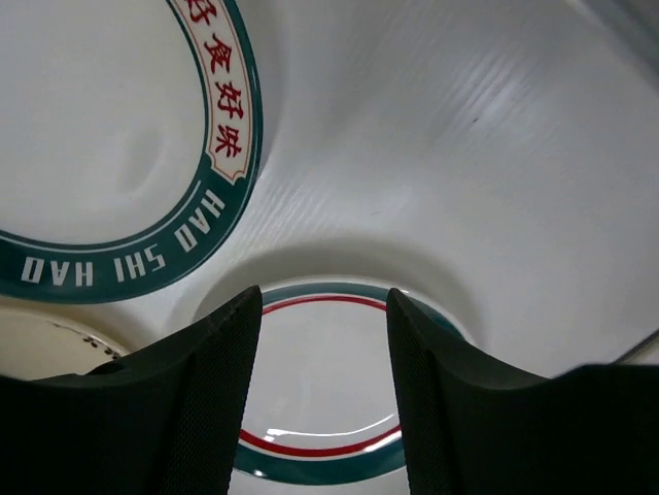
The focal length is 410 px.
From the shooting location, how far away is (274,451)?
0.304 metres

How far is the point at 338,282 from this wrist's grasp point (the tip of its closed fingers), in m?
0.074

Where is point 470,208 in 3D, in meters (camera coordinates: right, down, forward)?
(0.070, -0.019, 0.217)

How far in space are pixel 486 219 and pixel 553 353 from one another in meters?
0.125

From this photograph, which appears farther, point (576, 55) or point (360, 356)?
point (360, 356)

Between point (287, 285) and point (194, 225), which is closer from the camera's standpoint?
point (194, 225)

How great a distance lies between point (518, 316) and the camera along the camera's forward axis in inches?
10.18

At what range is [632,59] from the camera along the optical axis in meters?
0.183

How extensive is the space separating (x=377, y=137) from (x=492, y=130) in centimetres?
5.7

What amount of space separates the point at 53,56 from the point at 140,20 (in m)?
0.040

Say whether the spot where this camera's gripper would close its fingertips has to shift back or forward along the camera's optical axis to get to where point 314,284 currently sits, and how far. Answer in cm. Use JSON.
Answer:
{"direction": "forward", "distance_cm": 7.4}

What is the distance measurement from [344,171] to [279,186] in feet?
0.109

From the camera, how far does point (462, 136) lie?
19.6cm

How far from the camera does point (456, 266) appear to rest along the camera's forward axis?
23.5 cm

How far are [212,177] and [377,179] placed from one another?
80 millimetres

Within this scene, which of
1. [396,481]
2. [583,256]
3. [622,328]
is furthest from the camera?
[396,481]

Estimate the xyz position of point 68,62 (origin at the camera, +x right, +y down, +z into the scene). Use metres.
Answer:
(-0.112, -0.075, 0.166)

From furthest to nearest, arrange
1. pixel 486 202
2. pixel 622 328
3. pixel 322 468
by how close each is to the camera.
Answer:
pixel 322 468
pixel 622 328
pixel 486 202

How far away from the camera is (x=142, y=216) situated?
0.203 m

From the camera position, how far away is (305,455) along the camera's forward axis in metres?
0.311

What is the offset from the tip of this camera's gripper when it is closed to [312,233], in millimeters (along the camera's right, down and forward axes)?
(-8, -25, 69)

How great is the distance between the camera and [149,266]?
20.6cm

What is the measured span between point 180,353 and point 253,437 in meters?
0.243

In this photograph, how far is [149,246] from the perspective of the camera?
0.205 metres

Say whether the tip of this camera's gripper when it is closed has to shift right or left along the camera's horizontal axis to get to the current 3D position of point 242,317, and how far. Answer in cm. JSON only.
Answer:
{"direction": "left", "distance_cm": 2.3}

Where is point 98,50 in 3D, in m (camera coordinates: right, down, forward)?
(-0.099, -0.080, 0.164)
